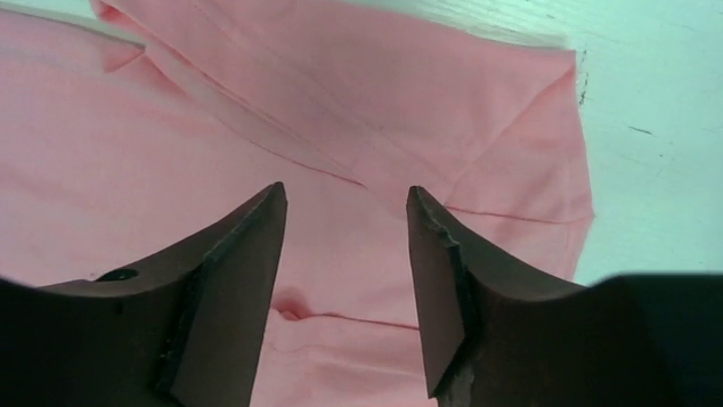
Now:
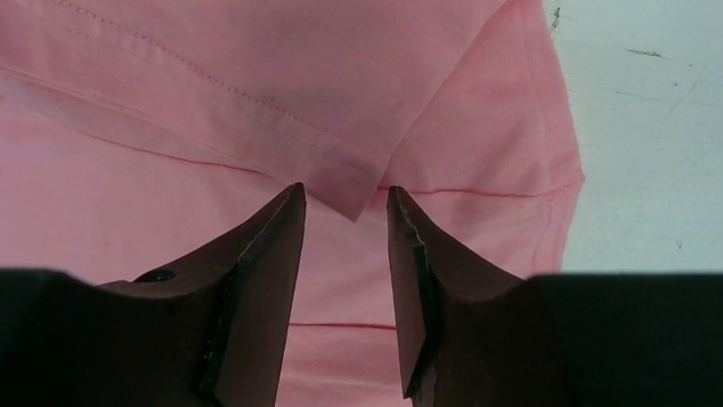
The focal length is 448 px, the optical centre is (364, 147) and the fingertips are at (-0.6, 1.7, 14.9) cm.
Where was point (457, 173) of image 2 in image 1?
[502, 201]
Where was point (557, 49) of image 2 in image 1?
[581, 120]
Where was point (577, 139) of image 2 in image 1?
[590, 186]
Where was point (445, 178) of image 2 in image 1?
[493, 204]
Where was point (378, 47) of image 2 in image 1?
[461, 100]
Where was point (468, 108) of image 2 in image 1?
[516, 153]
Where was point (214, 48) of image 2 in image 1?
[348, 86]
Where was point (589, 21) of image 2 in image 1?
[604, 103]
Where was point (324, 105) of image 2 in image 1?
[416, 137]
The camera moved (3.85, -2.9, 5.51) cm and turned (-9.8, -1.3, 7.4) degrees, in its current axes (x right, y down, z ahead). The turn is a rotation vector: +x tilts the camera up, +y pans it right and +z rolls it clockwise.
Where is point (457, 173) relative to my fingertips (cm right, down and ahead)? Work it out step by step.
Match in image 1: (502, 201)
Lens distortion: small
Without the rotation = (502, 201) rotated by (9.8, 1.3, -7.4) degrees = (514, 105)
Shift in y = 105 - 173 = -68 px
Pixels from centre = 105 - 147 = -42 px
Depth = (focal length × move down - pixels from centre × move ahead) / shift = (448 × (-2.9) - (-42) × 5.51) / (-68) = (-1299.2 - (-231.42)) / (-68) = -1067.78 / (-68) = 15.7 cm
Right of the camera = (x - centre x) × depth / focal length = (457 - 364) × 15.7 / 448 = 3.3 cm
Down from the camera = (y - centre y) × depth / focal length = (173 - 147) × 15.7 / 448 = 0.9 cm
Offset = (right, down, depth) - fingertips = (3.3, 0.9, 15.7) - (-0.6, 1.7, 14.9) = (3.9, -0.8, 0.8) cm
Would the fingertips close on that exact spot? maybe
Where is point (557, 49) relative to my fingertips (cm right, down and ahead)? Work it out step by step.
Match in image 1: (581, 120)
Lens distortion: small
Without the rotation = (581, 120) rotated by (9.8, 1.3, -7.4) degrees = (590, 11)
Shift in y = 11 - 49 = -38 px
Pixels from centre = 11 - 147 = -136 px
Depth = (focal length × move down - pixels from centre × move ahead) / shift = (448 × (-2.9) - (-136) × 5.51) / (-38) = (-1299.2 - (-749.36)) / (-38) = -549.84 / (-38) = 14.5 cm
Right of the camera = (x - centre x) × depth / focal length = (557 - 364) × 14.5 / 448 = 6.2 cm
Down from the camera = (y - centre y) × depth / focal length = (49 - 147) × 14.5 / 448 = -3.2 cm
Offset = (right, down, depth) - fingertips = (6.2, -3.2, 14.5) - (-0.6, 1.7, 14.9) = (6.8, -4.9, -0.4) cm
Would the fingertips close on that exact spot? no
